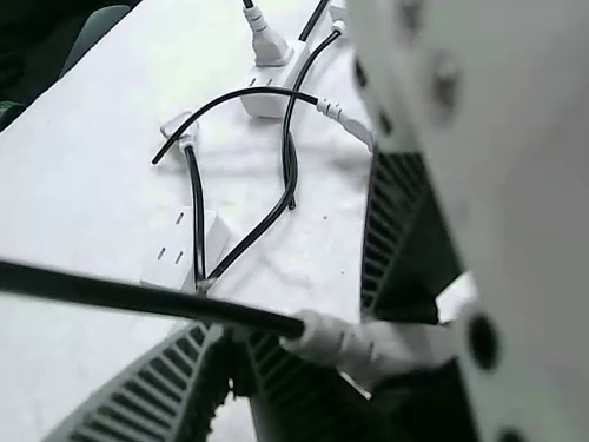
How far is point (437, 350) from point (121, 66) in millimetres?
287

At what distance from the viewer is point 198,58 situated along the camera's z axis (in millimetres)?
308

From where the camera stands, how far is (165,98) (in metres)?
0.302

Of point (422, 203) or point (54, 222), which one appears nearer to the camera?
point (422, 203)

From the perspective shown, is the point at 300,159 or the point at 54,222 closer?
the point at 300,159

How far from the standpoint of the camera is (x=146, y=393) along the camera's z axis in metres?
0.094

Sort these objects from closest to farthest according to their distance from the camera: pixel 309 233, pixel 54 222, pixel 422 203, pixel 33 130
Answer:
pixel 422 203 → pixel 309 233 → pixel 54 222 → pixel 33 130

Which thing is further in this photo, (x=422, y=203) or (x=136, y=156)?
(x=136, y=156)

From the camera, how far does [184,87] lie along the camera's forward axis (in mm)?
302

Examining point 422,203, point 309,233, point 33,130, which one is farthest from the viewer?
point 33,130

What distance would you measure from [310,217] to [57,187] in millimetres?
154

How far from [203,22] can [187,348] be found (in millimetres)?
260

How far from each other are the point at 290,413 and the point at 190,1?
0.986ft

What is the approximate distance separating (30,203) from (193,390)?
0.806 feet

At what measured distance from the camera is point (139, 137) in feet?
0.969

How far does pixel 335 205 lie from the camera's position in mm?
242

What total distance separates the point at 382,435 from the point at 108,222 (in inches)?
8.72

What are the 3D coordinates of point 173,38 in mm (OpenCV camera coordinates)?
(-74, -112, 322)

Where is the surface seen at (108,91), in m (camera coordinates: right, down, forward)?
(-0.113, -0.079, 0.319)

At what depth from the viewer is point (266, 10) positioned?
0.308 m

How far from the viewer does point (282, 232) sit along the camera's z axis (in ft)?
0.799

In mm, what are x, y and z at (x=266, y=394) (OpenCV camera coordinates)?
(-5, 32, 99)

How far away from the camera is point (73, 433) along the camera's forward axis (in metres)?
0.084
